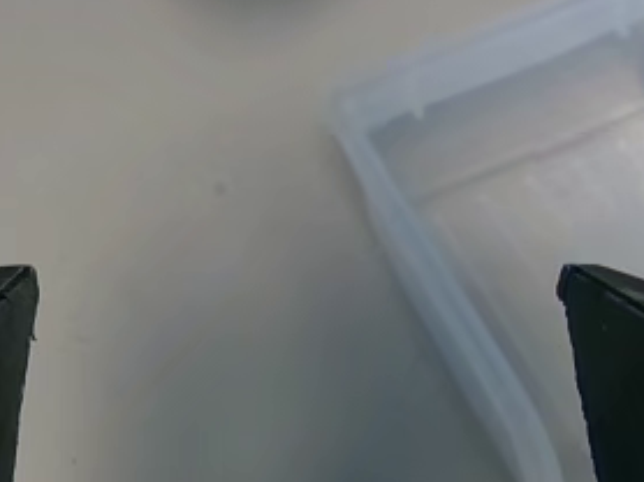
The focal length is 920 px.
depth of the spot at pixel (x=304, y=283)
Measure in mm. Roughly is fine. Spell it out.
two hundred forty-two millimetres
I'd like the distance from the camera to the spot at pixel (x=89, y=17). Measure in mm. Roughly is fine. Spell it out.
three hundred twenty-nine millimetres
Is the spot at pixel (x=144, y=327) less than 140 millimetres out from the lens?
no
Tell me the distance from the viewpoint to the spot at pixel (x=559, y=362). Measure in mm. Roughly is fine. Spell it out.
two hundred sixteen millimetres
Is the spot at pixel (x=84, y=339) in excess of 300 millimetres from the lens?
no
What's the depth to the spot at pixel (x=608, y=214), in mm? Roughly is fine. Spell it out.
two hundred forty-two millimetres
Depth estimate for the spot at pixel (x=246, y=218), please. Measure in mm. Roughly is fine. Spell it out.
two hundred fifty-eight millimetres
